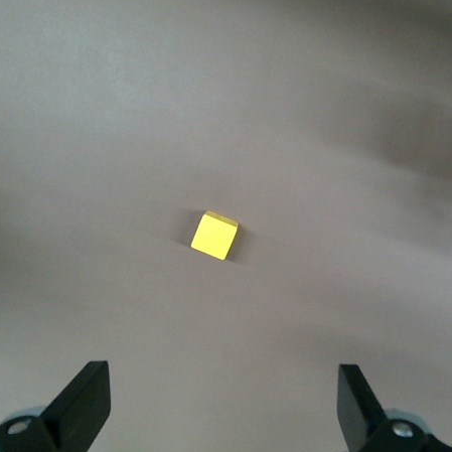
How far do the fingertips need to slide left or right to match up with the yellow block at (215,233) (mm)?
left 36 millimetres
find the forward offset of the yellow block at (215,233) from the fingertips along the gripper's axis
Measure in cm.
36.4 centimetres
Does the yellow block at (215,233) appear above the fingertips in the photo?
yes
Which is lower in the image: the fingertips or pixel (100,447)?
pixel (100,447)
